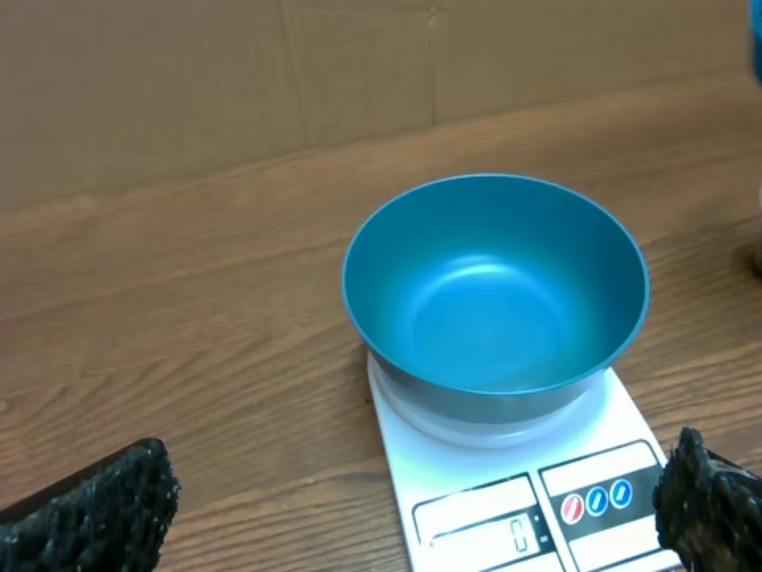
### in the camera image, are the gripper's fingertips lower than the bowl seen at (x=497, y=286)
yes

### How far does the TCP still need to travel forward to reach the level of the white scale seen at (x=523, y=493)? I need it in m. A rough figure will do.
about 0.13m

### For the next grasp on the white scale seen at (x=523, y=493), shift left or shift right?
right

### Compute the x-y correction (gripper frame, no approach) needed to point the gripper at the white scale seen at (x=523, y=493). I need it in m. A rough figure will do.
0.05m right, then 0.15m down

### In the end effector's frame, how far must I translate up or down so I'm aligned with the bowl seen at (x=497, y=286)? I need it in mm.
86mm down

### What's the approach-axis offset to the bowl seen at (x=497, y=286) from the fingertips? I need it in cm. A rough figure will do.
about 25cm

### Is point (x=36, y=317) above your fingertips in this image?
yes

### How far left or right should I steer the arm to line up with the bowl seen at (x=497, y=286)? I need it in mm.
49mm right

